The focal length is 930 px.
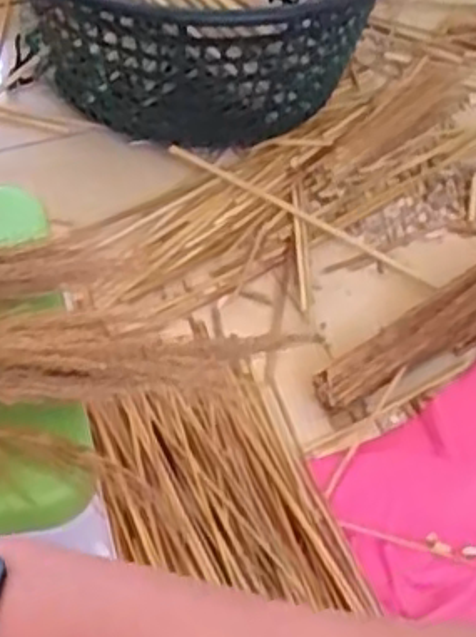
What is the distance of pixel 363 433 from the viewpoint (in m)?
0.91

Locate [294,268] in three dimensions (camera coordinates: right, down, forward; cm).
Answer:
(6.2, -5.6, 103.1)

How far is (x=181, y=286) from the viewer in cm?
99.7

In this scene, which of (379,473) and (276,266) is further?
(276,266)

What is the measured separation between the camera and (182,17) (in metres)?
0.92

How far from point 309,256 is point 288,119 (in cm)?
19.5

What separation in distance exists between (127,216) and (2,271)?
55.4 cm

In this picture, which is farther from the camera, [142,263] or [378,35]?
[378,35]

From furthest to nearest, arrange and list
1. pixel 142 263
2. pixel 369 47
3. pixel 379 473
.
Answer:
pixel 369 47 → pixel 142 263 → pixel 379 473

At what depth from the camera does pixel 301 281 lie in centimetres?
102.2

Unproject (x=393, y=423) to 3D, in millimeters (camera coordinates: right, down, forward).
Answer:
(148, 100, 922)

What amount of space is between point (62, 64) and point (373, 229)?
1.437 ft

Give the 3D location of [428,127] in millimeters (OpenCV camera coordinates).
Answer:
(239, -241, 1188)

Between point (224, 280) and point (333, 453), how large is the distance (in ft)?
0.77

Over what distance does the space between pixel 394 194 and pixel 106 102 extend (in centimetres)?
36.7

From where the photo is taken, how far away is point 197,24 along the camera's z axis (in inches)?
36.36

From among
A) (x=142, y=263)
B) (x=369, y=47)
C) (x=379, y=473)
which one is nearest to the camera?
(x=379, y=473)

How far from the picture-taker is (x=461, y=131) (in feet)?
3.94

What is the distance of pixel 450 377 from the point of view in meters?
0.96

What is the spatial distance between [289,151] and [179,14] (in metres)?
0.27

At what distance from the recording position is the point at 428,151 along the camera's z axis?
1.17 m

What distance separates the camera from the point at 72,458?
1.547 feet

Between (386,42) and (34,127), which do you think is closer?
(34,127)
